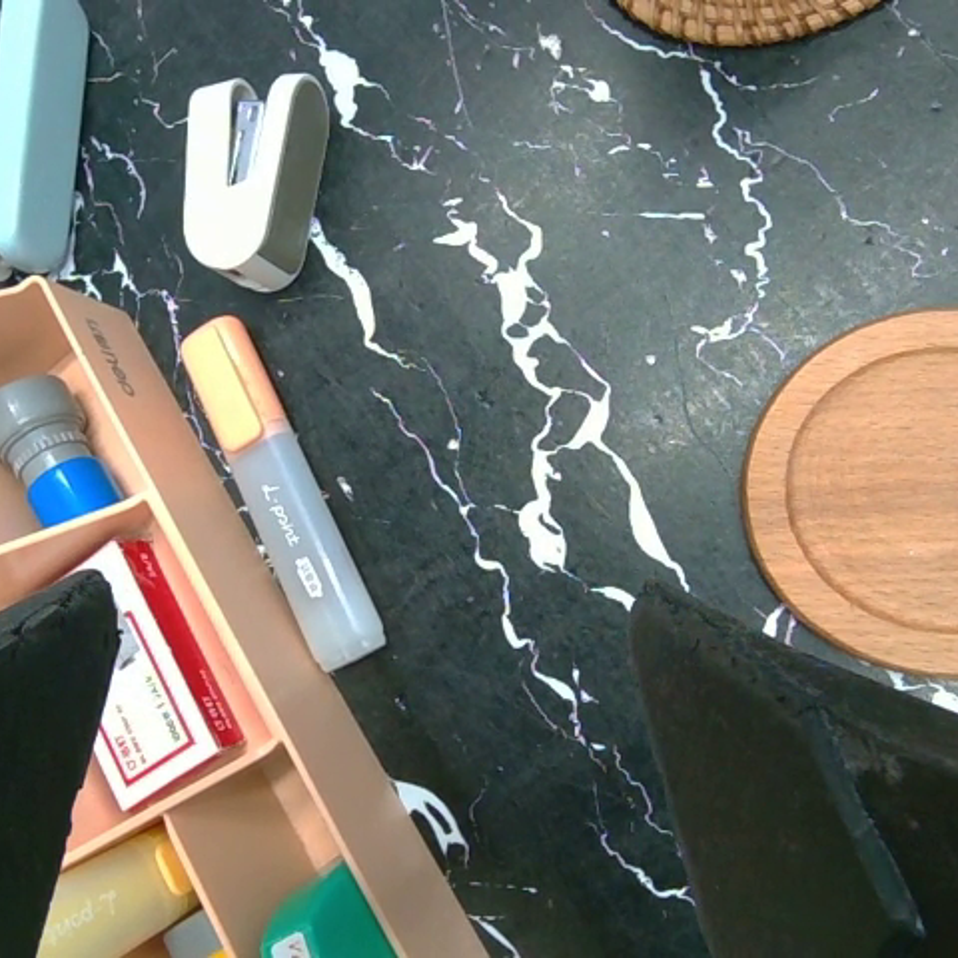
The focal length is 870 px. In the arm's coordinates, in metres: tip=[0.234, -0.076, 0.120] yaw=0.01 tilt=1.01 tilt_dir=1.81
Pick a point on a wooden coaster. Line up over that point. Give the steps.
Wooden coaster: at (955, 489)
Where the gripper would land: (505, 580)
Offset right in the image: about 0.112 m
Offset up in the image: about 0.022 m
Image right, in the arm's axes = (cos(yaw), sin(yaw)) = (cos(0.01), sin(0.01)) = (1.000, 0.010)
Image up, in the arm's axes = (-sin(yaw), cos(yaw)) = (-0.010, 1.000)
Move = offset right * image right + offset up * image up = 0.112 * (1.000, 0.010) + 0.022 * (-0.010, 1.000) = (0.112, 0.023) m
Goal = tip + move = (0.234, -0.076) + (0.112, 0.023) = (0.346, -0.053) m
Distance to move = sqrt(0.112^2 + 0.023^2) = 0.114 m
Lined up before moving (within 0.02 m)? 0.114 >= 0.02, so no
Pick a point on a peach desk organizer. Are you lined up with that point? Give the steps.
Peach desk organizer: at (154, 519)
Where the gripper would land: (505, 580)
Offset right in the image: about -0.100 m
Offset up in the image: about 0.018 m
Image right, in the arm's axes = (cos(yaw), sin(yaw)) = (cos(0.01), sin(0.01)) = (1.000, 0.010)
Image up, in the arm's axes = (-sin(yaw), cos(yaw)) = (-0.010, 1.000)
Move = offset right * image right + offset up * image up = -0.100 * (1.000, 0.010) + 0.018 * (-0.010, 1.000) = (-0.100, 0.017) m
Goal = tip + move = (0.234, -0.076) + (-0.100, 0.017) = (0.134, -0.059) m
Distance to move = sqrt((-0.100)^2 + 0.017^2) = 0.101 m
Lined up (within 0.02 m)? 0.101 >= 0.02, so no
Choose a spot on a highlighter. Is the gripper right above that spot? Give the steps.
Highlighter: at (282, 501)
Where the gripper would land: (505, 580)
Offset right in the image: about -0.066 m
Offset up in the image: about 0.024 m
Image right, in the arm's axes = (cos(yaw), sin(yaw)) = (cos(0.01), sin(0.01)) = (1.000, 0.010)
Image up, in the arm's axes = (-sin(yaw), cos(yaw)) = (-0.010, 1.000)
Move = offset right * image right + offset up * image up = -0.066 * (1.000, 0.010) + 0.024 * (-0.010, 1.000) = (-0.066, 0.023) m
Goal = tip + move = (0.234, -0.076) + (-0.066, 0.023) = (0.168, -0.053) m
Distance to move = sqrt((-0.066)^2 + 0.023^2) = 0.070 m
Lined up (within 0.02 m)? 0.070 >= 0.02, so no
